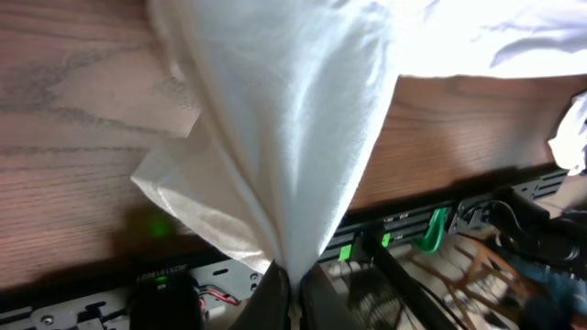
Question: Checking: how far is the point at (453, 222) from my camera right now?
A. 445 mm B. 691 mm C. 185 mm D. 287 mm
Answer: A. 445 mm

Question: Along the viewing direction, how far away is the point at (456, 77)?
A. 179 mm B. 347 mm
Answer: B. 347 mm

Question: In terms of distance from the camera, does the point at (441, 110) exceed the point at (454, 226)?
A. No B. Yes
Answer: A. No

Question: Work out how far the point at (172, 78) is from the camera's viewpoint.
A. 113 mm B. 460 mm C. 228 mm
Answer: C. 228 mm

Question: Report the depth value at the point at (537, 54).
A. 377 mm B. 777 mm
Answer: A. 377 mm

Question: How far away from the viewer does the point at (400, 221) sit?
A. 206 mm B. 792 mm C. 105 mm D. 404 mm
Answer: D. 404 mm

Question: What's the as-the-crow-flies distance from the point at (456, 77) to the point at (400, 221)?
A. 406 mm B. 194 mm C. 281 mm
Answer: B. 194 mm

